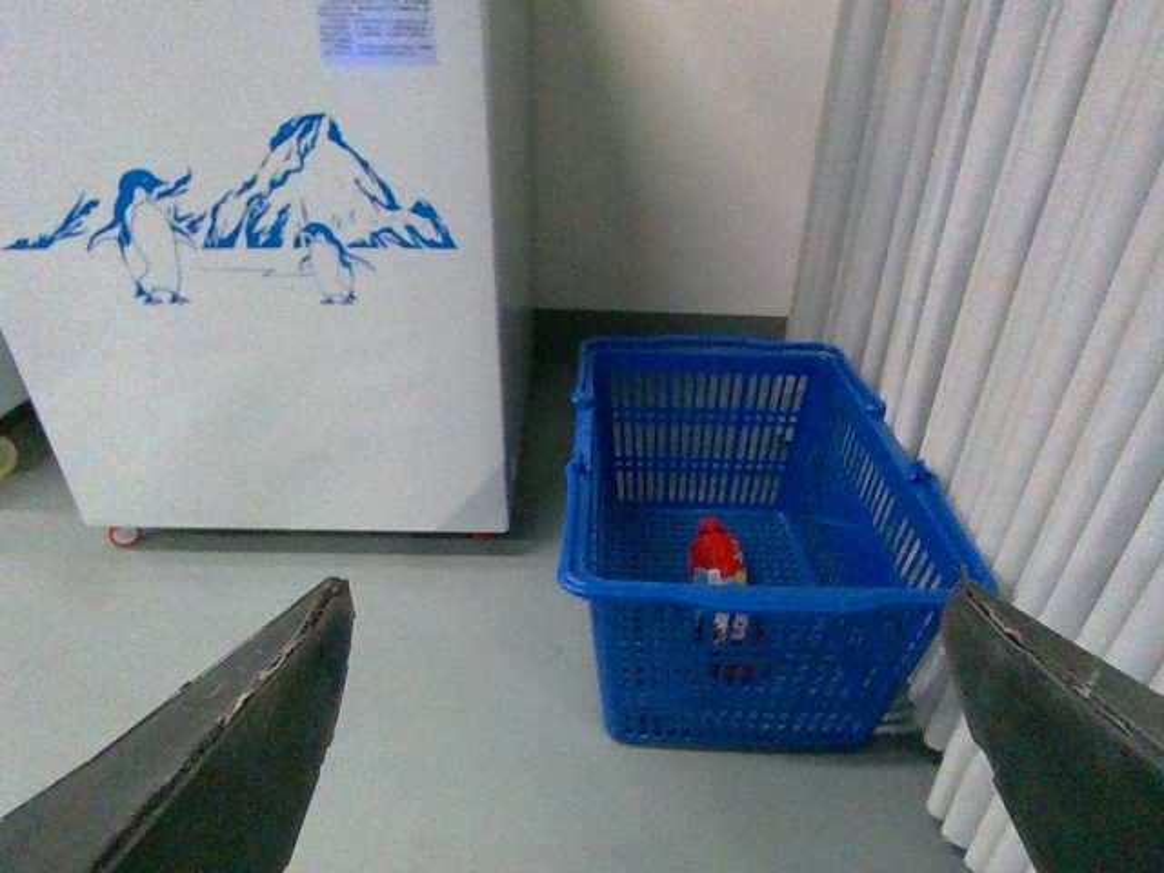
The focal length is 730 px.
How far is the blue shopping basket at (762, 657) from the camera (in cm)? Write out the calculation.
Real size ≈ 33.8 cm
Edge pixels: (564, 535), (980, 555)
Size in the image = √((980 − 564)² + (555 − 535)²) = 416 px
Depth = focal length × real size ÷ size in the image = 730 × 33.8 ÷ 416 = 59.3 cm
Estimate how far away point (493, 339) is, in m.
0.76
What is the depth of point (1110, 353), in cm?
44.2
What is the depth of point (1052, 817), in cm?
8.2
